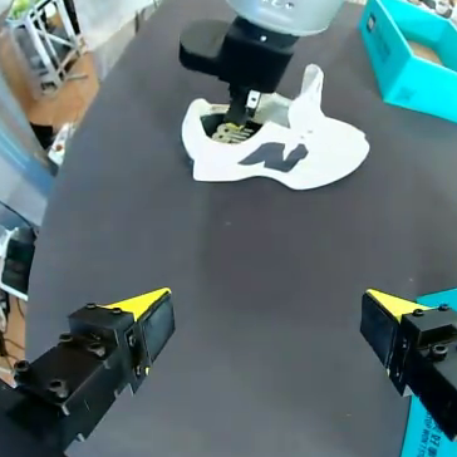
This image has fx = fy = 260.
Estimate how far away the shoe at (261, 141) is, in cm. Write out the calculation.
Real size ≈ 22.3 cm
Edges: (194, 162), (336, 119)
Size in pixels = √((336 - 194)² + (162 - 119)²) = 148 px
Depth = focal length · real size / size in pixels = 260 · 22.3 / 148 = 39.2 cm
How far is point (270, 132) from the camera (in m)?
0.332
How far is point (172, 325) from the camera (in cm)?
10.1
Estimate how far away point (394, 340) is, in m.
0.075
